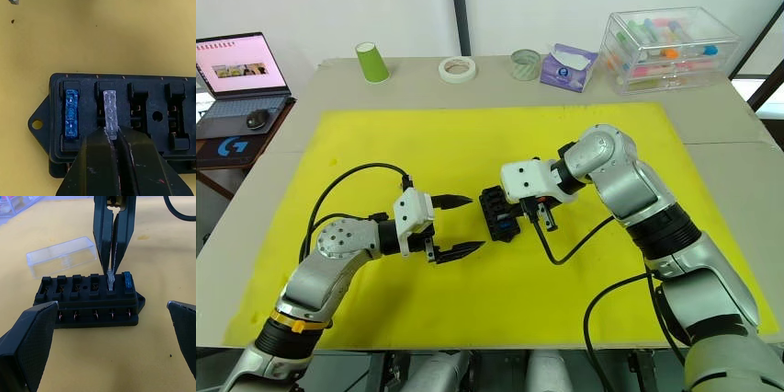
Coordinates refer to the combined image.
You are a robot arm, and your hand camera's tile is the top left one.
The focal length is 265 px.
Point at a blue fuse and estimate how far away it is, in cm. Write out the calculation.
Location: (70, 114)
Edges: (71, 89), (71, 139)
Span in pixels = 139 - 89 = 50 px
Physical span: about 2.1 cm
Depth = focal length * physical span / span in pixels = 265 * 2.1 / 50 = 11.1 cm
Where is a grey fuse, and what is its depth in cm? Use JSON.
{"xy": [110, 108], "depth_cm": 11.2}
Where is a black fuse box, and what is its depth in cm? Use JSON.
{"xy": [146, 124], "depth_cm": 11.6}
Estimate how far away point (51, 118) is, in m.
0.12
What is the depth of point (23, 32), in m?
0.14
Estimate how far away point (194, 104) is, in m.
0.12
